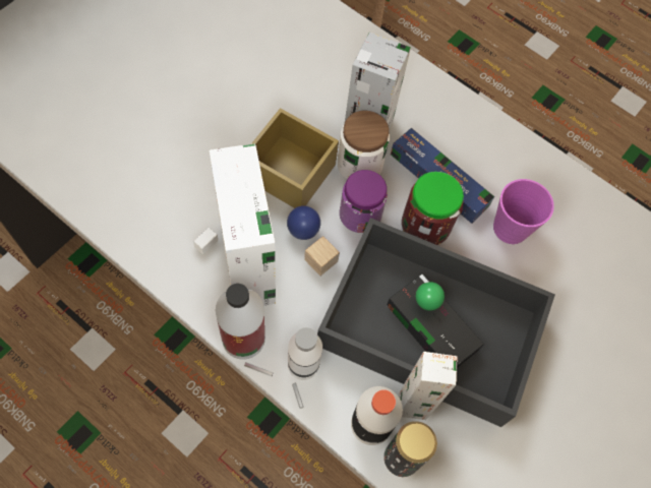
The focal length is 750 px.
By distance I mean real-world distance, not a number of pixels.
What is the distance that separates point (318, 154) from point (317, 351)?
382 mm

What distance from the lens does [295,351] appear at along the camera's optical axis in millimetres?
1024

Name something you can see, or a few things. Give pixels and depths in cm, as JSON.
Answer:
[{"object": "jar", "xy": [362, 143], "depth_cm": 116.5}, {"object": "box", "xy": [433, 160], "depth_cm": 124.6}]

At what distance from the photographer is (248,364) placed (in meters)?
1.113

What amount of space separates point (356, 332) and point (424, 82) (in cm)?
49.9

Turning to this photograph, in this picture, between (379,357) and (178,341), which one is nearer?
(379,357)

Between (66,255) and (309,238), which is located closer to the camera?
(309,238)

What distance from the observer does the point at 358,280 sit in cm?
118.4

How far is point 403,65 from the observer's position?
45.00 inches

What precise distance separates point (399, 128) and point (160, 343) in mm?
985

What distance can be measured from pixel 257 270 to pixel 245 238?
0.086 meters

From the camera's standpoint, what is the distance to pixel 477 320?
1.166 m

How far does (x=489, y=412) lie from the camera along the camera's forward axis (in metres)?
1.063

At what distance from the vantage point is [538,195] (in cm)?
119.0

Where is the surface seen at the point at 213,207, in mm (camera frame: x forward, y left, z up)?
(1227, 185, 59)

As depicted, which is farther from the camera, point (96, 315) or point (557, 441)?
point (96, 315)

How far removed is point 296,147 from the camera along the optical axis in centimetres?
128.2

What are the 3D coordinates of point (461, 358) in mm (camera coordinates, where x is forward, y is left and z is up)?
(1104, -201, -170)
